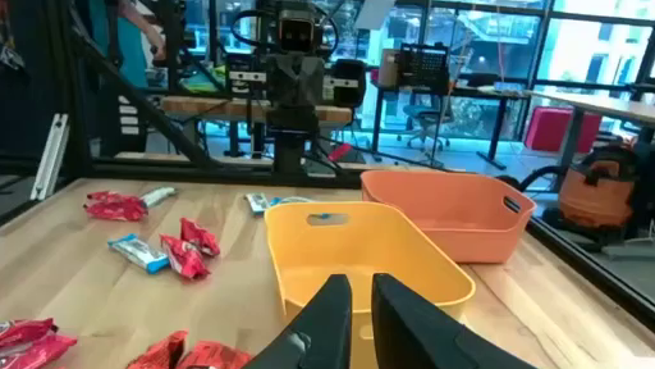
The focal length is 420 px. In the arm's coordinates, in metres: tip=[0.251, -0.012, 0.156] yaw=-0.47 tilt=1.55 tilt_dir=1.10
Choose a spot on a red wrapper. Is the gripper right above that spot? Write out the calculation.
Red wrapper: pixel (151, 367)
Spot straight below the gripper: below the image
Gap right in the image ~ -0.123 m
Gap up in the image ~ 0.136 m
Image right, in the arm's axes = (cos(yaw), sin(yaw)) = (cos(-0.47), sin(-0.47)) = (0.892, -0.453)
Image up, in the arm's axes = (-sin(yaw), cos(yaw)) = (0.453, 0.892)
Move = gap right * image right + gap up * image up = -0.123 * (0.892, -0.453) + 0.136 * (0.453, 0.892) = (-0.048, 0.177) m
New position = tip + move = (0.251, -0.012) + (-0.048, 0.177) = (0.203, 0.165) m
Length of the move = sqrt((-0.048)**2 + 0.177**2) = 0.183 m
Lined up (within 0.02 m)? 0.183 >= 0.02, so no
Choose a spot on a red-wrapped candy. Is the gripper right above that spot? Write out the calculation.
Red-wrapped candy: pixel (195, 233)
Spot straight below the gripper: below the image
Gap right in the image ~ -0.158 m
Gap up in the image ~ 0.356 m
Image right, in the arm's axes = (cos(yaw), sin(yaw)) = (cos(-0.47), sin(-0.47)) = (0.892, -0.453)
Image up, in the arm's axes = (-sin(yaw), cos(yaw)) = (0.453, 0.892)
Move = gap right * image right + gap up * image up = -0.158 * (0.892, -0.453) + 0.356 * (0.453, 0.892) = (0.020, 0.389) m
New position = tip + move = (0.251, -0.012) + (0.020, 0.389) = (0.271, 0.377) m
Length of the move = sqrt(0.020**2 + 0.389**2) = 0.390 m
Lined up (within 0.02 m)? 0.390 >= 0.02, so no
